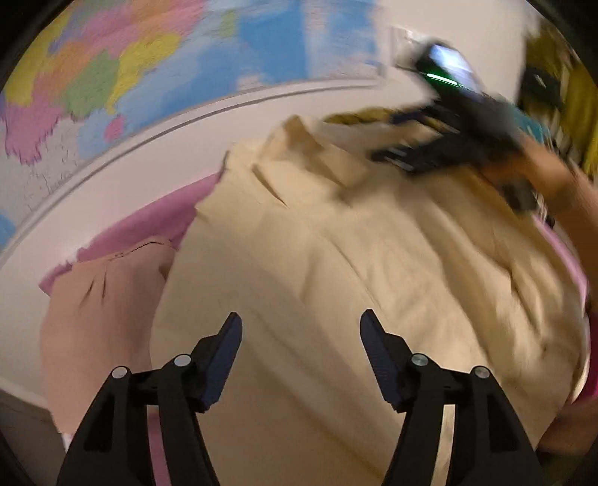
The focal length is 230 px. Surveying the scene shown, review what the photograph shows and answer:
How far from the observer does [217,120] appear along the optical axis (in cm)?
26.4

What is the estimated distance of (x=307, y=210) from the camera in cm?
28.2

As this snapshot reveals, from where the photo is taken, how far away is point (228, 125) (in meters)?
0.277

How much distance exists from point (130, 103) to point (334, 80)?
11.97 inches

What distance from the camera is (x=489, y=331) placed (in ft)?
0.545

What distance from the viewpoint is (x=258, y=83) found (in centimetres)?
24.8

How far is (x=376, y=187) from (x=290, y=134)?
0.153m

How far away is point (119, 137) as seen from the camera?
0.205m

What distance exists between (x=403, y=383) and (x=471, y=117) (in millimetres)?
221

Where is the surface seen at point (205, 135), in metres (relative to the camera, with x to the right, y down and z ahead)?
(-0.131, -0.172, 0.271)

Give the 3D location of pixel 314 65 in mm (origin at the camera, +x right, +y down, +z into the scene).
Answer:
(23, -289, 255)

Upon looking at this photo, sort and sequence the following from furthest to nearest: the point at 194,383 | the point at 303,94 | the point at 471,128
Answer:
1. the point at 303,94
2. the point at 471,128
3. the point at 194,383

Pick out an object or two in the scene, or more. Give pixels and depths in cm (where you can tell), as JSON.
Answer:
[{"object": "pale pink garment", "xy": [101, 322]}, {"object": "pink cloth", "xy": [157, 220], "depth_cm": 29.6}, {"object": "large cream garment", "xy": [336, 261]}]

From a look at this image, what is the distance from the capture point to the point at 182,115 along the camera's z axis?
0.768 ft

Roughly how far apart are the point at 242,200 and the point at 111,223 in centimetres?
23.4

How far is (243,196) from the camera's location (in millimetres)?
274

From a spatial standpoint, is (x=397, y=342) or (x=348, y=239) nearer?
(x=397, y=342)

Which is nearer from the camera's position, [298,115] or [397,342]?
[397,342]
